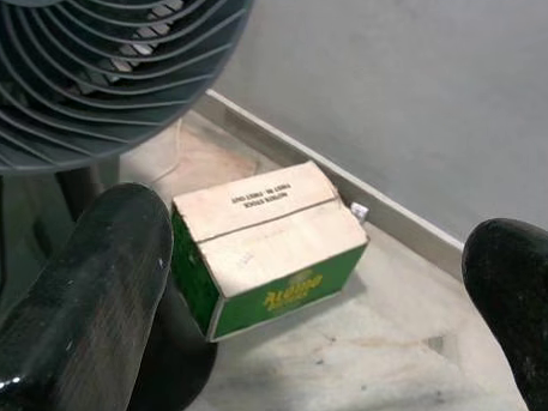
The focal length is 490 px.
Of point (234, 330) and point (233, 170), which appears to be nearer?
point (234, 330)

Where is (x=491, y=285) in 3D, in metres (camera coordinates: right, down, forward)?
(0.041, 0.015, 0.090)

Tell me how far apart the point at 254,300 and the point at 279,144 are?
1.324ft

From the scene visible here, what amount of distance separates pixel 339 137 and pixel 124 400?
910 mm

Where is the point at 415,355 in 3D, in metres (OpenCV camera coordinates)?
(0.260, 0.275, 0.885)

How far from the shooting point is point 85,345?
0.061 metres

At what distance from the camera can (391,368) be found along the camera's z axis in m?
0.866

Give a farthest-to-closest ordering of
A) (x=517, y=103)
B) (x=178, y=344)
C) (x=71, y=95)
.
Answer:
(x=178, y=344), (x=517, y=103), (x=71, y=95)

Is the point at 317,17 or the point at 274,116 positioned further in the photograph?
the point at 274,116

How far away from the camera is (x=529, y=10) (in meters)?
0.635

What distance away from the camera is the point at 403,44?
2.529 ft

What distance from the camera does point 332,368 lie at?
2.800ft

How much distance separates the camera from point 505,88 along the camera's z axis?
715 mm

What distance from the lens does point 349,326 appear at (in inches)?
35.45

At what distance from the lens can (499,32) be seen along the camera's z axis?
67.4cm

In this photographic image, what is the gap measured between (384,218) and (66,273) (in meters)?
0.973

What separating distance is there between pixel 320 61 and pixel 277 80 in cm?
11.9

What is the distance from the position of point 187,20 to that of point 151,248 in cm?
22.3

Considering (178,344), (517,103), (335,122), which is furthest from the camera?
(335,122)

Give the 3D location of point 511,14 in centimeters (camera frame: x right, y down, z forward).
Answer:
(32.6, -26.2, 65.1)

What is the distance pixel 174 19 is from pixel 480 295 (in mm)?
236

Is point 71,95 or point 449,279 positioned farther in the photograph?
point 449,279

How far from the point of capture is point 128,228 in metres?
0.082
